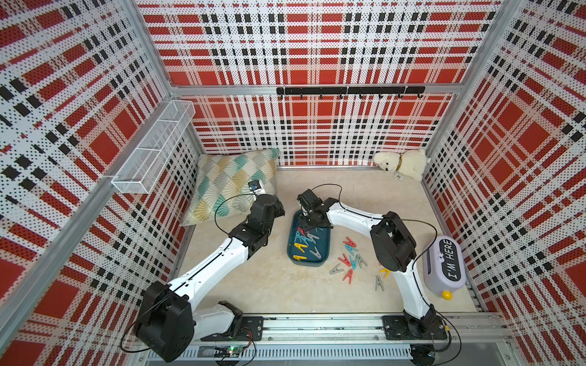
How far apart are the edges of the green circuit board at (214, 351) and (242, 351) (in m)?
0.109
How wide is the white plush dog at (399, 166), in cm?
14.3
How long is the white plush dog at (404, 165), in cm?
22.8
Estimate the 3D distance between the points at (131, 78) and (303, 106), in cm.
62.5
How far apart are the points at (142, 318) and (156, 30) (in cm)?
88.6
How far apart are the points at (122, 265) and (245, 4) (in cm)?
91.0
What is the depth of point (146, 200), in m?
0.795
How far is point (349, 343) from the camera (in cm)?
73.4
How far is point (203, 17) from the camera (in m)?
0.741
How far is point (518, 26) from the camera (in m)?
0.704
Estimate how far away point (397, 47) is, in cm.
81.5
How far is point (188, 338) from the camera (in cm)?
43.9
